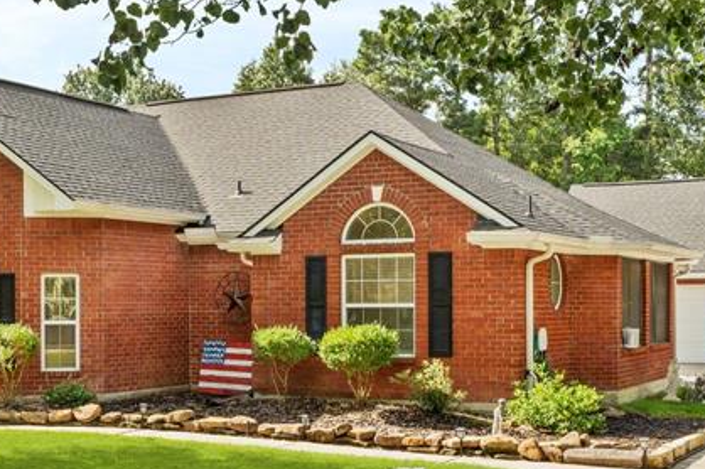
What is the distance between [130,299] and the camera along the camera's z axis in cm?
1860

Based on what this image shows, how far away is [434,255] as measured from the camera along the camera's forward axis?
17.1 meters

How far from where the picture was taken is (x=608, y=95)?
8144 millimetres

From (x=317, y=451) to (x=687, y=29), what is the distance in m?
7.33

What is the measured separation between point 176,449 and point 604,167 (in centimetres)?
4077

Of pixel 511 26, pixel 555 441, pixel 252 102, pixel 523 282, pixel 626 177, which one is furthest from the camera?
pixel 626 177

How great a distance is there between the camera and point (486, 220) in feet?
54.3

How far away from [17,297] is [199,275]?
3454 mm

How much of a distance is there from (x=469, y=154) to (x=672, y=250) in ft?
13.4

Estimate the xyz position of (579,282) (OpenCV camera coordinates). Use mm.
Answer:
(3545, 745, 18403)

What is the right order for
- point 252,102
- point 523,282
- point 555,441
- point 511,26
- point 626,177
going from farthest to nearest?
1. point 626,177
2. point 252,102
3. point 523,282
4. point 555,441
5. point 511,26

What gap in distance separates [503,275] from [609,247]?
2.24 m

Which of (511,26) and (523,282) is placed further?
(523,282)

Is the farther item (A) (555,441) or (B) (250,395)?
(B) (250,395)

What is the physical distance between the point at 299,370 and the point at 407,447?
4.17 m

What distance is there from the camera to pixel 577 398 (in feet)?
49.8

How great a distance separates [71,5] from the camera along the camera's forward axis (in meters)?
5.16

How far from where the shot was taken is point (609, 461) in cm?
1323

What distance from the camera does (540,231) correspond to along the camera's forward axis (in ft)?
53.4

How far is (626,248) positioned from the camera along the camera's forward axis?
62.3 feet

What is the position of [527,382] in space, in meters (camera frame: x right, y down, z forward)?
(2.42, 2.07, 16.37)

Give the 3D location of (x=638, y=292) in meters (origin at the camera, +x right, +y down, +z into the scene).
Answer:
(5.01, 1.01, 20.75)

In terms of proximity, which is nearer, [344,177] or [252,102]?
[344,177]
